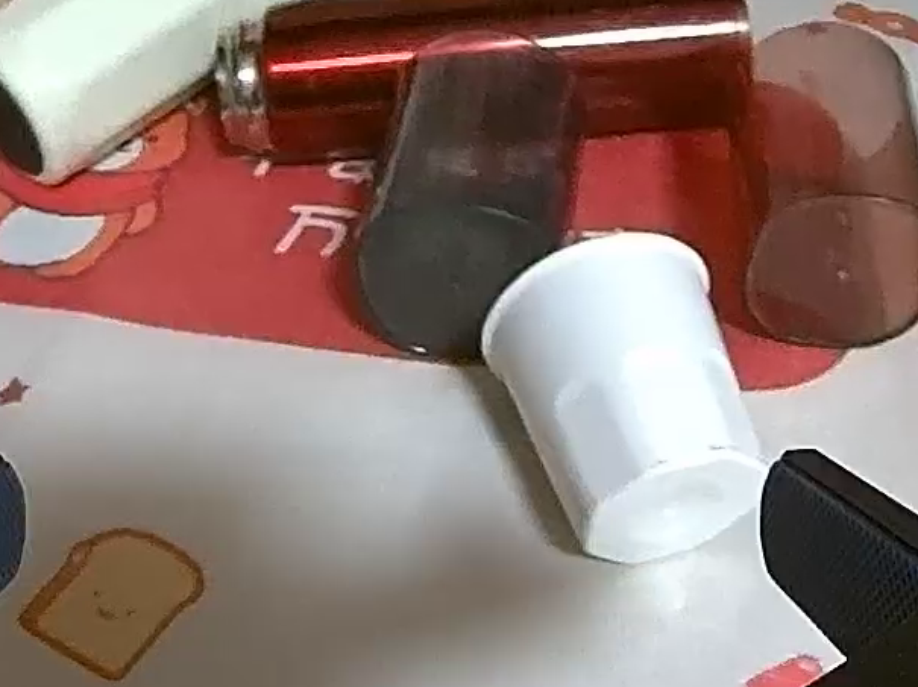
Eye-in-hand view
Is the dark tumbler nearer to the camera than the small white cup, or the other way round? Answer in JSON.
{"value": "small white cup"}
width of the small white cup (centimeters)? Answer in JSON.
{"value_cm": 5.5}
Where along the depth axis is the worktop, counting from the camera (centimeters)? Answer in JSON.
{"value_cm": 31.4}
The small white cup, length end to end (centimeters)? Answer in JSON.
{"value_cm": 8.6}
